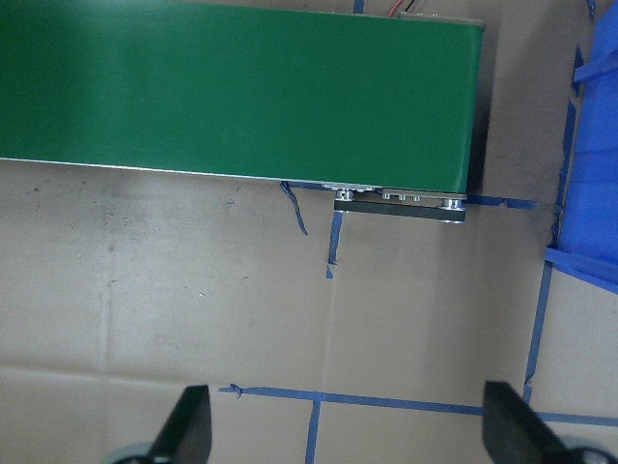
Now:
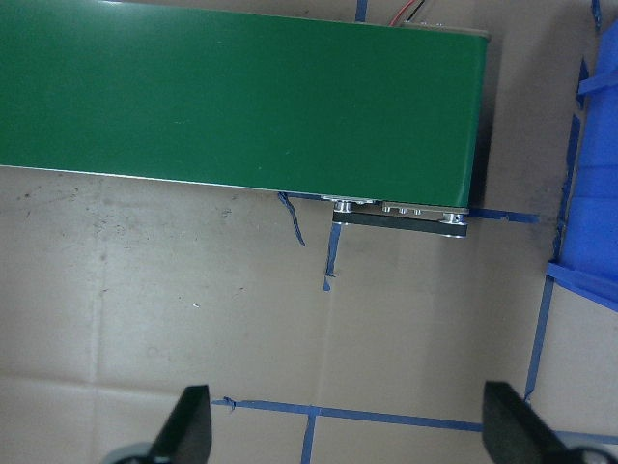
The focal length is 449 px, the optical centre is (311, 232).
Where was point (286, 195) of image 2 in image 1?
[288, 185]
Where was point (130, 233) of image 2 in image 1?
[137, 225]
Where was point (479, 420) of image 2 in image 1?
[480, 405]
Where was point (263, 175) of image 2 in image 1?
[265, 164]
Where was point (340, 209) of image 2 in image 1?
[341, 197]
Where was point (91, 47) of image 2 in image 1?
[97, 43]
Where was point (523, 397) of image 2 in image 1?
[524, 382]
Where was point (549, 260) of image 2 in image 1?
[548, 245]
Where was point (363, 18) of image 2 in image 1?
[361, 10]
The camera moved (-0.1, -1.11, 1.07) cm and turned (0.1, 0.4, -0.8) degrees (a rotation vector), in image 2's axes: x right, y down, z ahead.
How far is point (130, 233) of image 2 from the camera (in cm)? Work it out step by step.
Same point in image 1: (137, 225)
Lens distortion: small
Without the rotation = (137, 225) rotated by (-0.1, -0.4, 0.8) degrees = (133, 223)
Disparity in y = 223 - 233 = -10 px
Pixels from centre = 223 - 232 = -9 px
Depth = (focal length * move down - pixels from centre * move ahead) / disparity = (449 * (-1.11) - (-9) * 1.07) / (-10) = (-498.39 - (-9.63)) / (-10) = -488.76 / (-10) = 48.9 cm
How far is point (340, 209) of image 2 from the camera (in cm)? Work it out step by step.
Same point in image 1: (341, 197)
Lens distortion: small
Without the rotation = (341, 197) rotated by (-0.1, -0.4, 0.8) degrees = (338, 198)
Disparity in y = 198 - 209 = -11 px
Pixels from centre = 198 - 232 = -34 px
Depth = (focal length * move down - pixels from centre * move ahead) / disparity = (449 * (-1.11) - (-34) * 1.07) / (-11) = (-498.39 - (-36.38)) / (-11) = -462.01 / (-11) = 42.0 cm
